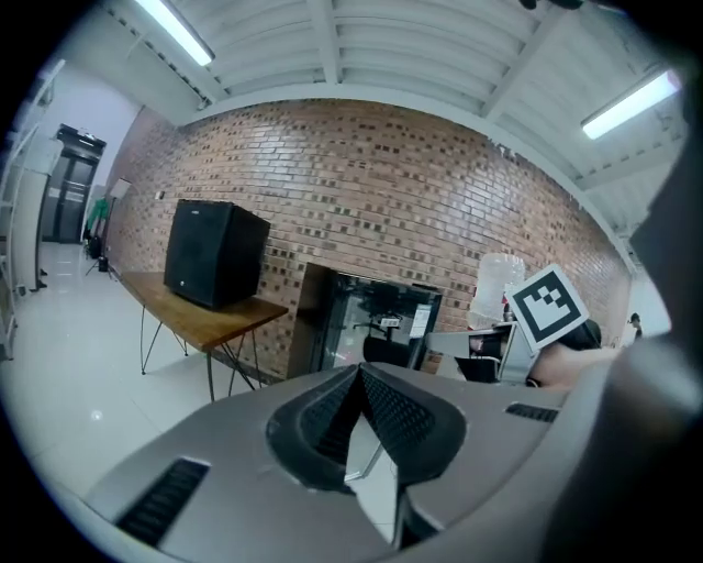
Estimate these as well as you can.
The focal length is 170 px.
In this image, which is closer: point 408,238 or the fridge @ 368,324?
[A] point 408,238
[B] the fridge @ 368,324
B
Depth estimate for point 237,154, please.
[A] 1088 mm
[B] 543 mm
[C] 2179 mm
A
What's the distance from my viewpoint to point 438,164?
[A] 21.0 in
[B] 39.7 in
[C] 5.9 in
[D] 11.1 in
B
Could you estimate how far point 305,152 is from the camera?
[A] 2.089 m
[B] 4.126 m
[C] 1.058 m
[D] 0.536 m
C
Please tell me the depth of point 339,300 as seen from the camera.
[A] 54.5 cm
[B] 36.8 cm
B
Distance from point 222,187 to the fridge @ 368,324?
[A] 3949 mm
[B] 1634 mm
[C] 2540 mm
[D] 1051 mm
B
